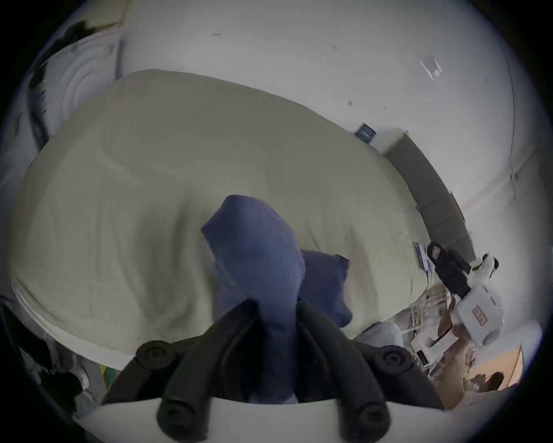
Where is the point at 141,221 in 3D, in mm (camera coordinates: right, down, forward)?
(-226, -2, 213)

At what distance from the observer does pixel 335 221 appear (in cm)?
42.1

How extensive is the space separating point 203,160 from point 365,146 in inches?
45.12

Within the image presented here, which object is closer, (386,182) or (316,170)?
(316,170)

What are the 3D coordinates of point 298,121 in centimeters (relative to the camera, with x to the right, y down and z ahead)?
(10.1, -46.4, 66.1)

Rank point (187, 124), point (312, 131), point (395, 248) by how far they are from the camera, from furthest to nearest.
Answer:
point (312, 131)
point (395, 248)
point (187, 124)

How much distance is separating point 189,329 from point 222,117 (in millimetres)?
556

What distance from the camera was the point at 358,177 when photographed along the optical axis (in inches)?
24.87

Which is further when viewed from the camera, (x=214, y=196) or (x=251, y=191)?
(x=251, y=191)

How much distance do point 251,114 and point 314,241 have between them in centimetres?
50.0

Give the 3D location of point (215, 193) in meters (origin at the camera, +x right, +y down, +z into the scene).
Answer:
(-0.120, -0.055, 0.301)

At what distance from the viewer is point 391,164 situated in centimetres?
109.6

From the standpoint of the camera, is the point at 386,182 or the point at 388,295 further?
the point at 386,182

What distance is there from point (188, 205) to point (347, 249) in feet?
1.240

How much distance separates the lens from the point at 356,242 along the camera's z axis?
424 millimetres

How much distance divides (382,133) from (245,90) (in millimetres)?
1152

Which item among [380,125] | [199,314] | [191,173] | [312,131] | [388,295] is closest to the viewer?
[199,314]

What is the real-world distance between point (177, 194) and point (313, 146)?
1.696 ft

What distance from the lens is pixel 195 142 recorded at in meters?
0.340

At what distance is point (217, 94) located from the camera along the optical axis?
0.516 metres

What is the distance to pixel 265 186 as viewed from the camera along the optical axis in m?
0.368

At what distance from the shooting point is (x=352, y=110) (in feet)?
3.066

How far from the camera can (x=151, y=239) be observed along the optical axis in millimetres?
210
